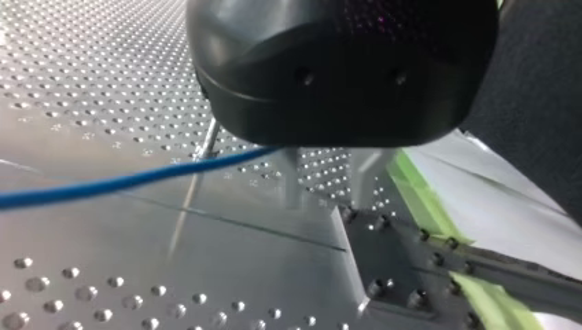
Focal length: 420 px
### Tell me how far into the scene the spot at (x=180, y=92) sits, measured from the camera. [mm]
It's 414 mm away.

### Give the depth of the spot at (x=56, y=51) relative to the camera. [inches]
Maybe 15.3 in.

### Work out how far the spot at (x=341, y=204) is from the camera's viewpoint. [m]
I'd estimate 0.349 m.

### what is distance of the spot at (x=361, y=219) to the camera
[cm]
Estimated at 32.9 cm.

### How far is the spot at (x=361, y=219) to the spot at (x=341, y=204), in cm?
Somewhere around 2.7 cm.

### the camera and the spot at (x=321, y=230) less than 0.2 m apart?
no

